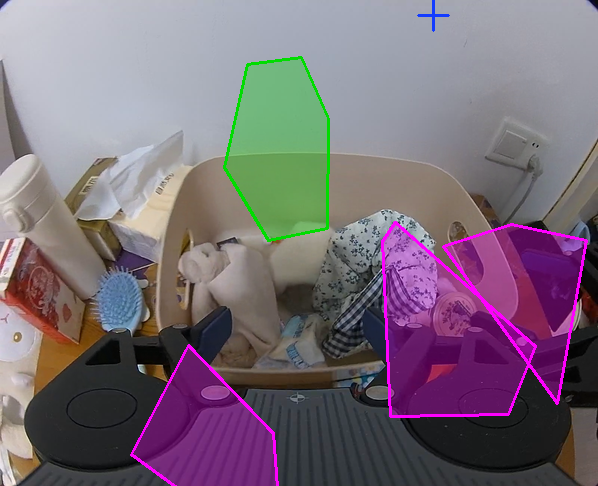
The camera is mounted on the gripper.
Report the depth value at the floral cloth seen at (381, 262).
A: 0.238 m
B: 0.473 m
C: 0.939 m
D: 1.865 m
A
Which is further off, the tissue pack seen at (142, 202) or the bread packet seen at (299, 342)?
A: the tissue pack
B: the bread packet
A
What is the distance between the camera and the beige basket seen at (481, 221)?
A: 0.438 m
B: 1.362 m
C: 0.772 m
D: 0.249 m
D
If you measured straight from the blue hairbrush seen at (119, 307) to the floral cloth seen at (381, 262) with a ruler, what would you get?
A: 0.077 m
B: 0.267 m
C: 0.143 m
B
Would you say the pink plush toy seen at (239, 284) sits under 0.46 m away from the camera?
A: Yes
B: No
A
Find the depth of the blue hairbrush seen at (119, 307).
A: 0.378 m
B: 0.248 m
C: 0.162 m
B
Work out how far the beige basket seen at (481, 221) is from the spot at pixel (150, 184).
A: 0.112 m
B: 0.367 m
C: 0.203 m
B
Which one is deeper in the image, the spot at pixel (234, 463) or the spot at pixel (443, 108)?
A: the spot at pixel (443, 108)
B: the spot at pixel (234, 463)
A
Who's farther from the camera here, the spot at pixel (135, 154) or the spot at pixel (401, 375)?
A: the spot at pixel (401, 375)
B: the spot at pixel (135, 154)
B
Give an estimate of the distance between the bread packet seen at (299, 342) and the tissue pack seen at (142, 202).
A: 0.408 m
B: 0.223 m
B
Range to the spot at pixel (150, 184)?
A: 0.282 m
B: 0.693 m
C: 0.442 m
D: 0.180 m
A
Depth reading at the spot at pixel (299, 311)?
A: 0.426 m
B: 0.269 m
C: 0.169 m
B
